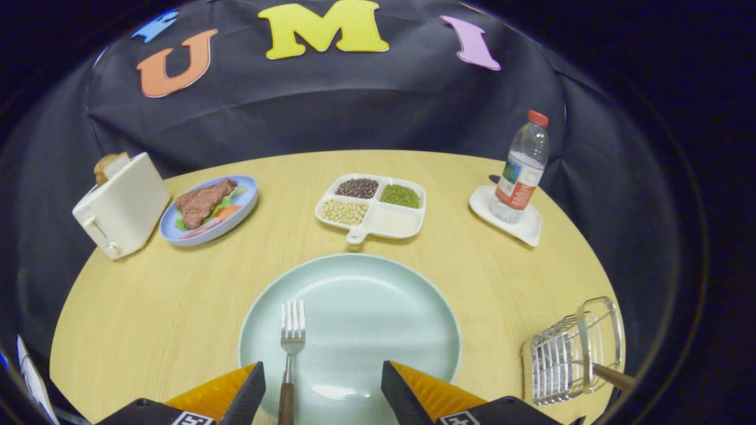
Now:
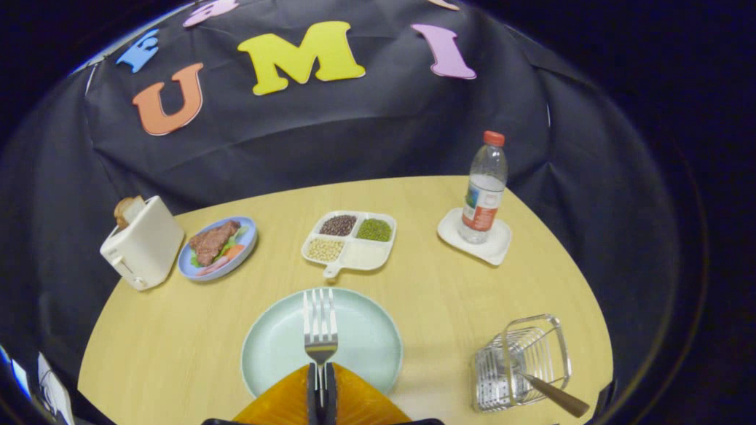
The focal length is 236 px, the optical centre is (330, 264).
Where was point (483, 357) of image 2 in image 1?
[538, 342]
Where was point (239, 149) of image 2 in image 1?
[243, 111]
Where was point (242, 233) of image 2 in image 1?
[239, 193]
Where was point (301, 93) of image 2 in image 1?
[318, 61]
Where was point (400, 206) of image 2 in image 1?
[424, 178]
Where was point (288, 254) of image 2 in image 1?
[296, 217]
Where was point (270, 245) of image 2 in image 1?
[274, 206]
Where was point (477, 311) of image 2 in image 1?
[520, 293]
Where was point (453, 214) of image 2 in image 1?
[482, 191]
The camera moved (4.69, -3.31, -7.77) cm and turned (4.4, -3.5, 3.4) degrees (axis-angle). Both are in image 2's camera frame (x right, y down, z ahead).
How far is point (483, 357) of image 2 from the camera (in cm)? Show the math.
Same point in image 1: (538, 342)
Lens distortion: too large to triangulate
Depth ≈ 21.0 cm
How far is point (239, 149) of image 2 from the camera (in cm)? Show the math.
Same point in image 1: (243, 111)
Lens distortion: too large to triangulate
Depth ≈ 66.8 cm
